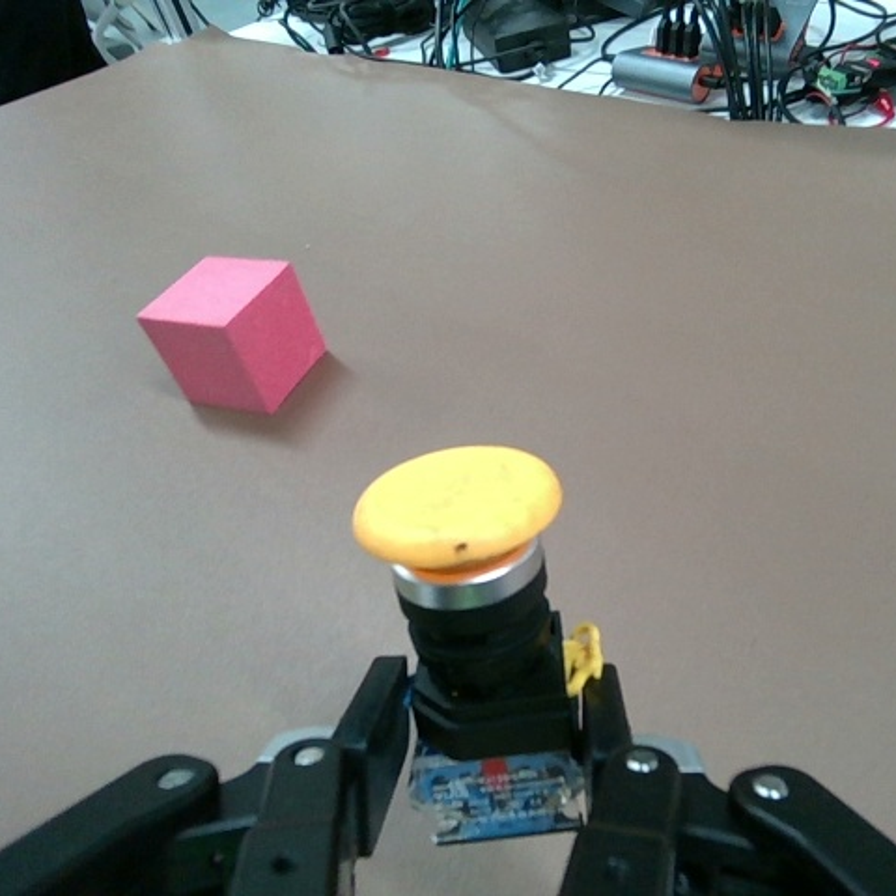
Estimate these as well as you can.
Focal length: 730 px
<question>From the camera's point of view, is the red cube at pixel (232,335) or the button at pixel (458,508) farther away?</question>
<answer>the red cube</answer>
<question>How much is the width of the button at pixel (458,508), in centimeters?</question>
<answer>~3.7 centimeters</answer>
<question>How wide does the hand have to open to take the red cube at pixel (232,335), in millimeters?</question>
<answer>~83 millimeters</answer>
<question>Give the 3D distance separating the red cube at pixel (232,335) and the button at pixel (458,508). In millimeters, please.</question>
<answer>~275 millimeters</answer>
